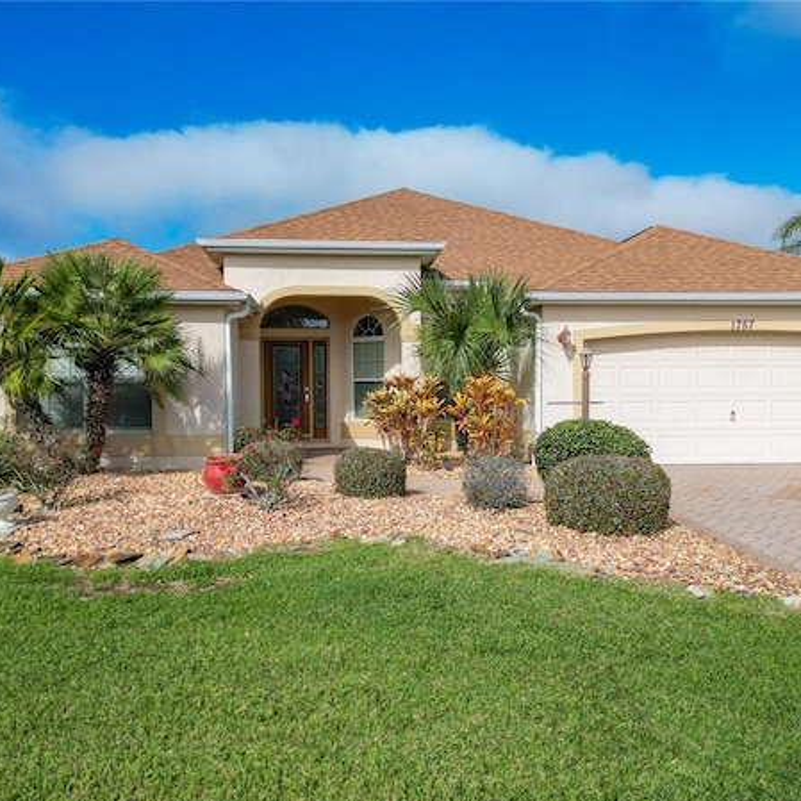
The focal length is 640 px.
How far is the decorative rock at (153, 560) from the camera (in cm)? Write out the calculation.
Endpoints: (135, 565), (173, 556)
Actual size ≈ 38.0 cm
Size in the image = √((173 - 135)² + (565 - 556)²) = 39 px
Depth = focal length × actual size / size in the image = 640 × 38.0 / 39 = 623.6 cm
